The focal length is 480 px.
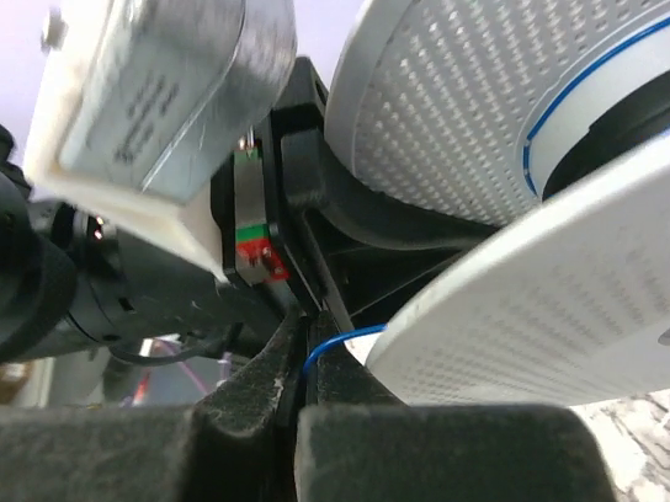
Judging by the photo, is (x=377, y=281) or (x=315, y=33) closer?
(x=377, y=281)

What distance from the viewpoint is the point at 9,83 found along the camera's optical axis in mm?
599

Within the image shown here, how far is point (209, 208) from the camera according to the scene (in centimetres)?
11.2

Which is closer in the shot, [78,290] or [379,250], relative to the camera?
[78,290]

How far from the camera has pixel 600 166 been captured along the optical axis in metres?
0.122

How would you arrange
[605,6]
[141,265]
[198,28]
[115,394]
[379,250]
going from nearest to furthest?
[198,28]
[605,6]
[141,265]
[379,250]
[115,394]

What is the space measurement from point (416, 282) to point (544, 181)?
0.058 meters

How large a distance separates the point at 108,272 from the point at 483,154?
0.388ft

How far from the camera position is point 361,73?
11.1 cm

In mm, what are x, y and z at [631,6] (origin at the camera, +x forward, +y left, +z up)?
(105, -65, 53)

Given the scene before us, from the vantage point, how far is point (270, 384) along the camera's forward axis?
89 millimetres

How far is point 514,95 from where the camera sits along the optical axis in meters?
0.125

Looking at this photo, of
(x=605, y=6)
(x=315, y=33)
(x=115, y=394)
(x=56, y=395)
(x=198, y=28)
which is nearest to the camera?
(x=198, y=28)

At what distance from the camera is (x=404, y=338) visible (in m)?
0.096

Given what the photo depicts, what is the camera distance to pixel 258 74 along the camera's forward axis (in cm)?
6.9

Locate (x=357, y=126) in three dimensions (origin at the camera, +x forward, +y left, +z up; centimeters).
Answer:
(12.6, -0.6, 3.2)

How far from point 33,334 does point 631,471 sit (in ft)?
1.159

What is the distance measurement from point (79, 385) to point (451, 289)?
1.061m

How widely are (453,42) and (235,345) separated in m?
0.550

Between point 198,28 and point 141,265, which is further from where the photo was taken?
point 141,265

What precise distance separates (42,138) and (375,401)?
0.066 m

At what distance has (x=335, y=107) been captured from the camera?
120 millimetres

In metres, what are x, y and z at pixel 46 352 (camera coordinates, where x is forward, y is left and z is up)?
(0.165, 0.100, -0.035)
